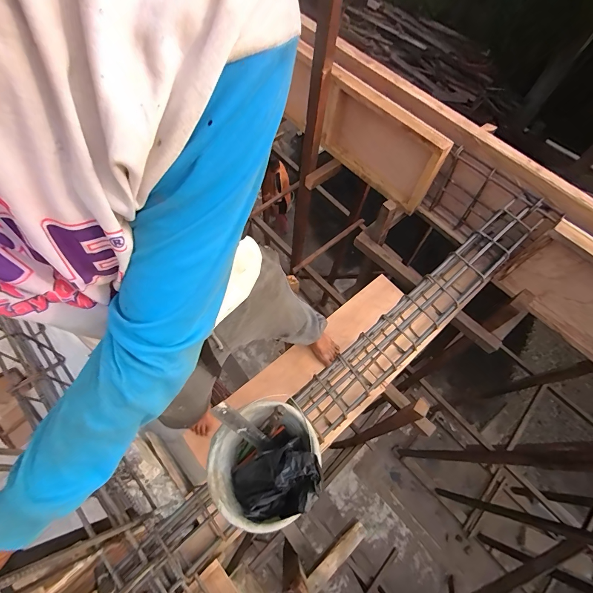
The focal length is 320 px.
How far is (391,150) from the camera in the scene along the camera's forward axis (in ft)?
4.832

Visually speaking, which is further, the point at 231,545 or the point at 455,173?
the point at 455,173

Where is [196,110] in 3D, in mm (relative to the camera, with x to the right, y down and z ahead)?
(-49, -92, 159)

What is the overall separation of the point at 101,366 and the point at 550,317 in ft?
5.522

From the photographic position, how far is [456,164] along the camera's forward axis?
1.380 metres

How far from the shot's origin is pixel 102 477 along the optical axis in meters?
0.314

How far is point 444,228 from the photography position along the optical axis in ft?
5.382

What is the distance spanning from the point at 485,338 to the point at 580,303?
1.168 feet

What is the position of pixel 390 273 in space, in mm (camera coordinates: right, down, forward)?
(448, -108, 1534)

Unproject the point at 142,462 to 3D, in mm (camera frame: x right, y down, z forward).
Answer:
(-506, 547, 1066)

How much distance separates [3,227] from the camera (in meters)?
0.201

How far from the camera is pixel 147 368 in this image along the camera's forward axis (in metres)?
0.276

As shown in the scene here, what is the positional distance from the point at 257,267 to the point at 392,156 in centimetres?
117.3

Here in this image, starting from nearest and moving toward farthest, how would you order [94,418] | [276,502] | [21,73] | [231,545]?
1. [21,73]
2. [94,418]
3. [276,502]
4. [231,545]

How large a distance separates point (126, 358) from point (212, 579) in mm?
1008

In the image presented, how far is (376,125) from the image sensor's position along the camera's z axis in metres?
1.446

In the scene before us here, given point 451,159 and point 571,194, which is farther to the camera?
point 451,159

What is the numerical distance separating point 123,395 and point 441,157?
1.441 m

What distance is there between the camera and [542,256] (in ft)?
4.152

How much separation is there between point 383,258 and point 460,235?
1.370 ft

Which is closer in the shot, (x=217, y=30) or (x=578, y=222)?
(x=217, y=30)

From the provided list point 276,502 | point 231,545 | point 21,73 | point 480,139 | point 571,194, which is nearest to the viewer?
point 21,73

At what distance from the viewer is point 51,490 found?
0.955 ft
